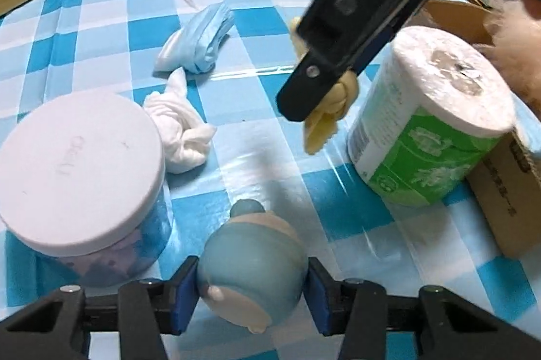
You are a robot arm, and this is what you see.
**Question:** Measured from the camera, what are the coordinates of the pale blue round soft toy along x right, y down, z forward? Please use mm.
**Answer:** (0, 30, 122)

